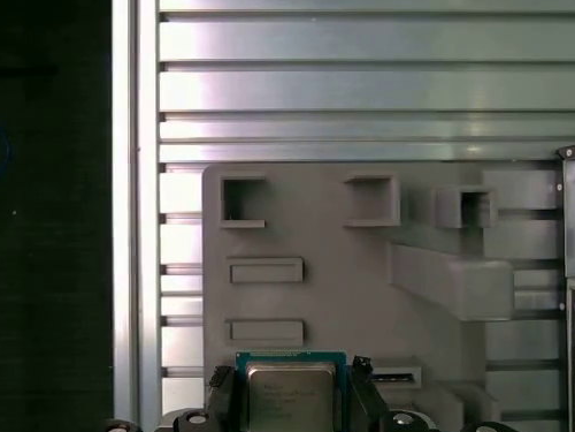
The scene depth at the grey tray at <358, 292> is 356 mm.
The slatted counter at <358, 74> sits 363 mm from the camera.
The scene depth at the spot at <557, 80> is 374 mm.
The spot at <286, 341> has a depth from the camera of 343 mm.
The photo places the spot at <62, 412> at a depth of 1179 mm.
The direct distance between the slatted counter at <358, 74> and the grey tray at <358, 292> works out to 171 mm.
